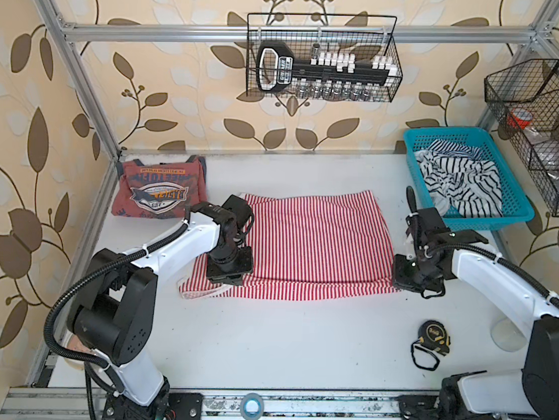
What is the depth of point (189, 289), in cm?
91.8
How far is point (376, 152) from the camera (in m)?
1.25
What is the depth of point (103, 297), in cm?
50.8
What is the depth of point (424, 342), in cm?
83.4
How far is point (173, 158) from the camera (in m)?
1.22
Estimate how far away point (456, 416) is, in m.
0.69
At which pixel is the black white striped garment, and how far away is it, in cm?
(457, 177), 109.0 cm
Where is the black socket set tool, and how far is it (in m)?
(330, 75), 0.847 m
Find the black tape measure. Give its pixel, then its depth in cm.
(433, 334), 83.0 cm
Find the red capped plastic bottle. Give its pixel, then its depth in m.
(520, 117), 0.896 m
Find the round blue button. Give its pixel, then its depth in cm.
(252, 405), 76.9 cm
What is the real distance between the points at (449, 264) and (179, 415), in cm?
60.0
